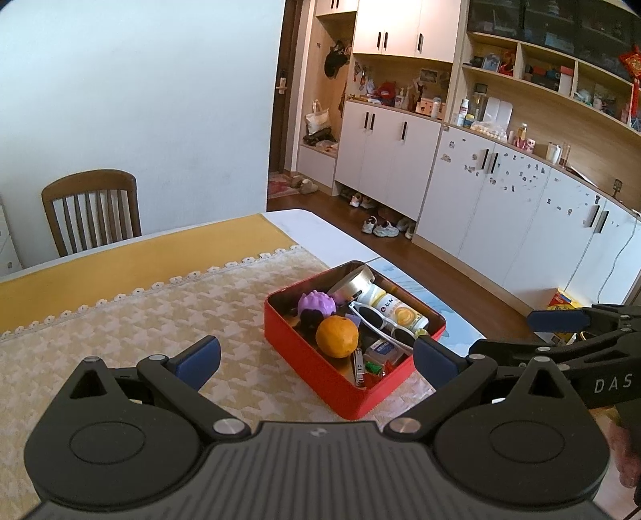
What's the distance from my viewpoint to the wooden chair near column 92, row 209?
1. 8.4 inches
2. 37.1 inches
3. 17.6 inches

2

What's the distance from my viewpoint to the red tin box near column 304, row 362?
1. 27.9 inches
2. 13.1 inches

2

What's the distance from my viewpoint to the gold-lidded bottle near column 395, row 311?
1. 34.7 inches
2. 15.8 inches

2

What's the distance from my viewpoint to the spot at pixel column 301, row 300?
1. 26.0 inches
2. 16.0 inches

2

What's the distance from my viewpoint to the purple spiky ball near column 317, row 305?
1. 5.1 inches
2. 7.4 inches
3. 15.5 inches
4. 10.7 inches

3

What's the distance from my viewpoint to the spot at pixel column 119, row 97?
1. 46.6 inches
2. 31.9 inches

2

